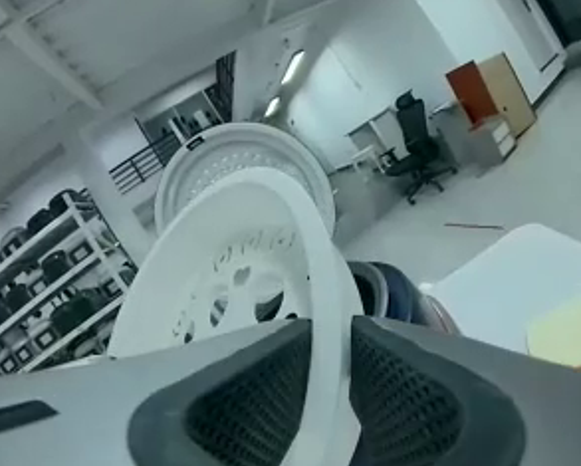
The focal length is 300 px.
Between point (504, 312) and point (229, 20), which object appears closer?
point (504, 312)

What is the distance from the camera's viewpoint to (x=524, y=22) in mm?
2604

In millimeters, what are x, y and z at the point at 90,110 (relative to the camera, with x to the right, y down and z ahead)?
(-2115, -1160, 2686)

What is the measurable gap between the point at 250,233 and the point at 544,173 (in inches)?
98.10

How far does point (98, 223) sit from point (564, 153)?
13.424 ft

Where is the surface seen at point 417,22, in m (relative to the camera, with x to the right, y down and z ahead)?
(1.331, -2.225, 2.496)

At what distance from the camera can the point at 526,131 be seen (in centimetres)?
241.4

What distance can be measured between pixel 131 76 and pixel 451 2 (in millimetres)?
3625

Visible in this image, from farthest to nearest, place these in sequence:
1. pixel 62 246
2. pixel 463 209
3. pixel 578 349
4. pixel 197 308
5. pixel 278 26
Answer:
1. pixel 278 26
2. pixel 62 246
3. pixel 463 209
4. pixel 578 349
5. pixel 197 308

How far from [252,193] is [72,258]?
10.127 feet

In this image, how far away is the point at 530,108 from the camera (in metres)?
2.46

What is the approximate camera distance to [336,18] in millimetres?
3440

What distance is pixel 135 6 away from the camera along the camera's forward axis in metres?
1.88

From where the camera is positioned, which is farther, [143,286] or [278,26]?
[278,26]

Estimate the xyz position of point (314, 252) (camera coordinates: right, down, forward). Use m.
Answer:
(0.009, 0.008, 0.120)

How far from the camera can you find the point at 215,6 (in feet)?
8.02

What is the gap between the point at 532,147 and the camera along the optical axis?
6.911ft

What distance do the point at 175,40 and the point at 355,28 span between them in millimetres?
2299

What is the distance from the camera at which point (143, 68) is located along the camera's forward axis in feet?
9.02

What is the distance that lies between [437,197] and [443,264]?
114.9 centimetres

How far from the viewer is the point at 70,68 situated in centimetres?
205.7

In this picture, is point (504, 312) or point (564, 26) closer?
point (504, 312)

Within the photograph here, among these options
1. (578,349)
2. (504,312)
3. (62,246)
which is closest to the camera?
(578,349)
